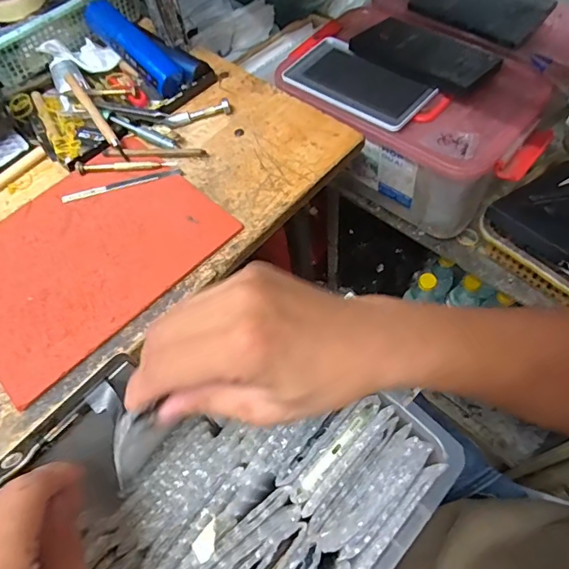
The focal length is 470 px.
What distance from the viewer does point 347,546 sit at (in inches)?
11.46

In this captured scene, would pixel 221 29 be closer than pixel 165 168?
No

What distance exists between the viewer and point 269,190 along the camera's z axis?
493 millimetres

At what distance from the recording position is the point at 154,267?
451 mm

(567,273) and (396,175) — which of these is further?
(396,175)

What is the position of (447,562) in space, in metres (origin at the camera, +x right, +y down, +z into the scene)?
(0.110, 0.188, 0.320)

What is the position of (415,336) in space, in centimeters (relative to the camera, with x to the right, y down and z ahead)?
(7.3, 2.9, 26.3)

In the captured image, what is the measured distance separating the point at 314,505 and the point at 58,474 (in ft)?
0.50

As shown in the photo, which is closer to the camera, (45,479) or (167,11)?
(45,479)

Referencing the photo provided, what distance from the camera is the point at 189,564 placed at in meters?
0.29

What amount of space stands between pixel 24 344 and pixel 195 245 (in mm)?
175

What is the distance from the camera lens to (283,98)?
0.56 meters

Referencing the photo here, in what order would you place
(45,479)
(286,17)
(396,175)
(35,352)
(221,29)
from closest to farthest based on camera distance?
(45,479), (35,352), (396,175), (221,29), (286,17)

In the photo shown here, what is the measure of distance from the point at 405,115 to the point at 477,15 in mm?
186

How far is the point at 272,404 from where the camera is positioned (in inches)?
9.58

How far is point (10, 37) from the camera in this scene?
0.55 metres

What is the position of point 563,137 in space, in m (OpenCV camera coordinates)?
(0.377, -0.199, 0.634)

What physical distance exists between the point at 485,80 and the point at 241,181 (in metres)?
0.33

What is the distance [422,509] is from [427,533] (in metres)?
0.04

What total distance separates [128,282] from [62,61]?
312 millimetres

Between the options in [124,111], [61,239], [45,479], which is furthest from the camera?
[124,111]

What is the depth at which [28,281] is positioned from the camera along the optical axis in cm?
45.6

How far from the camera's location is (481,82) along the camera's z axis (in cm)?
57.5
